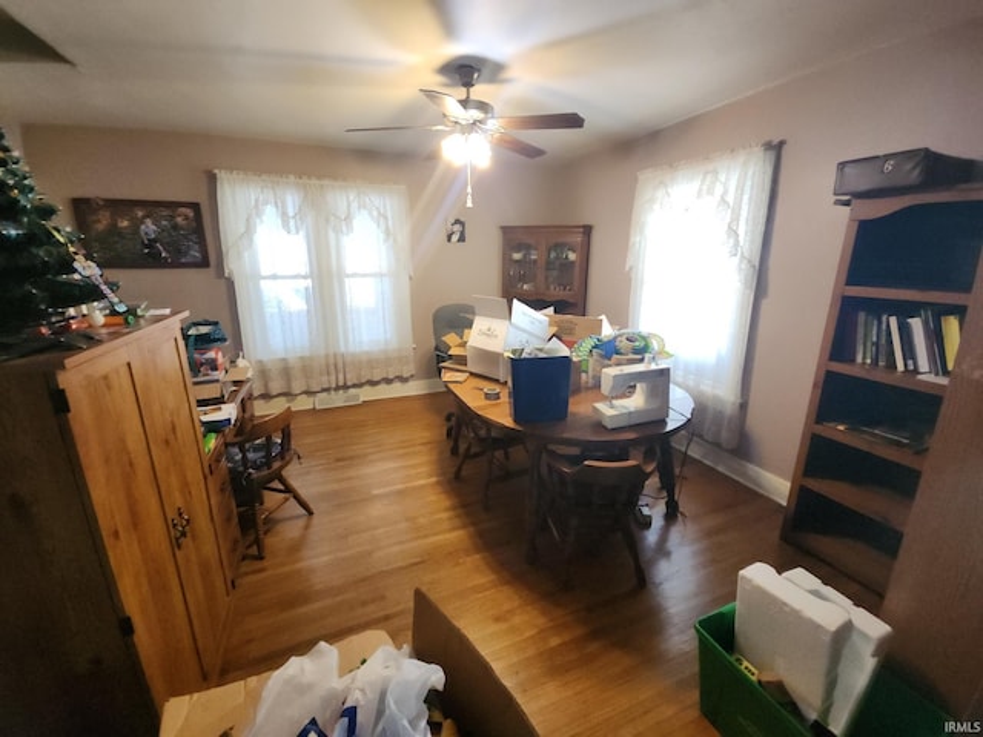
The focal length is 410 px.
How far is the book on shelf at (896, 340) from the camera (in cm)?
176.6
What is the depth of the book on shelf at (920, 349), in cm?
170.7
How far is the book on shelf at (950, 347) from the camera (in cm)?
162.8
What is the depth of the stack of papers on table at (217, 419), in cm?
186.9
